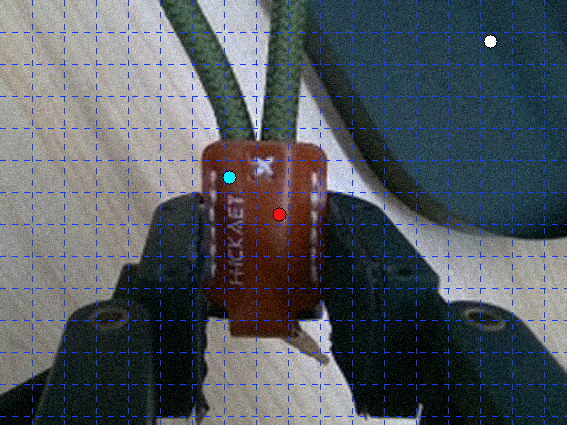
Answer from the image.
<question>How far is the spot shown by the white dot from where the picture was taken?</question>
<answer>Around 0.254 m.</answer>
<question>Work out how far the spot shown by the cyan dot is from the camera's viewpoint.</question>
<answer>Around 0.090 m.</answer>
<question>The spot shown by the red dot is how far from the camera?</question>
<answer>Around 0.091 m.</answer>
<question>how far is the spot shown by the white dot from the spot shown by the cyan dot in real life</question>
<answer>Around 0.210 m.</answer>
